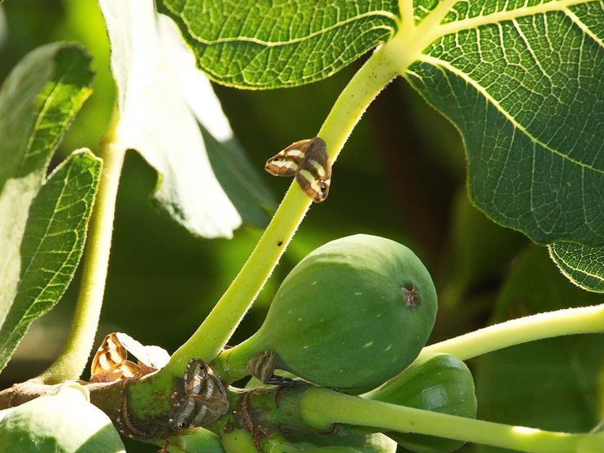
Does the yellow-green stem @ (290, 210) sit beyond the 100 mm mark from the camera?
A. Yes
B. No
A
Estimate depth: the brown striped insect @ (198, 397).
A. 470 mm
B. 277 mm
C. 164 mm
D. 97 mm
B
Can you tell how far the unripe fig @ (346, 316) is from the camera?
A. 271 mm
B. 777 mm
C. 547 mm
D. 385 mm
A
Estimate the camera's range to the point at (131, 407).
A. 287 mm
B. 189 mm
A
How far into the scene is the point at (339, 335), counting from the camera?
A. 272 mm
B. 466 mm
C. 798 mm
A
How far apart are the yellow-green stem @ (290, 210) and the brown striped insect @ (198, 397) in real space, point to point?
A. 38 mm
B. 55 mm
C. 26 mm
A
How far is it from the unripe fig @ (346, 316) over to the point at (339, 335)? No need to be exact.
4 mm
